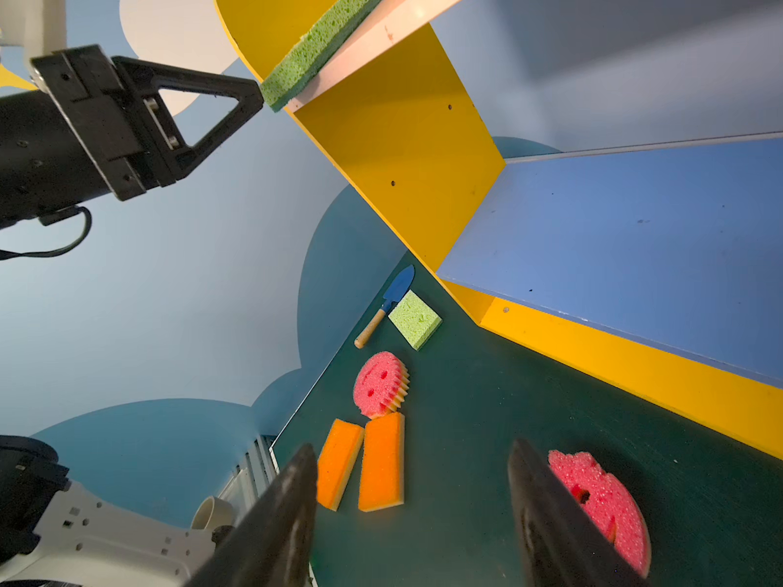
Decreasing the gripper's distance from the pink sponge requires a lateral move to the right.
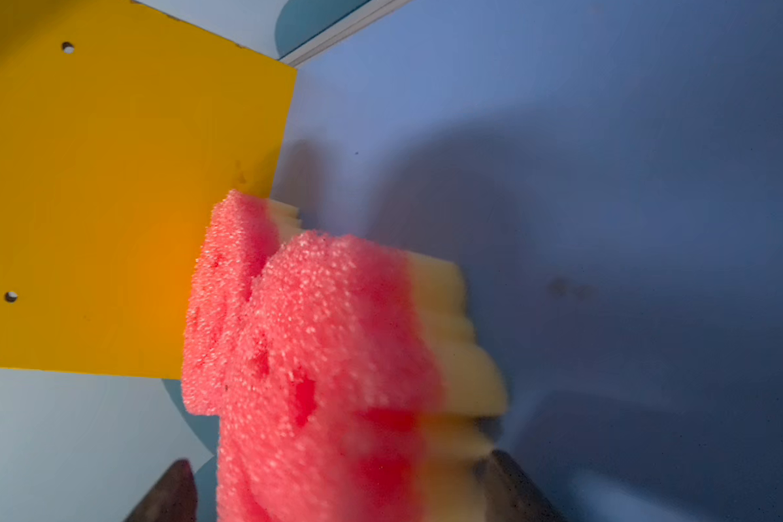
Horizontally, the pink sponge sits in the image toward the left.
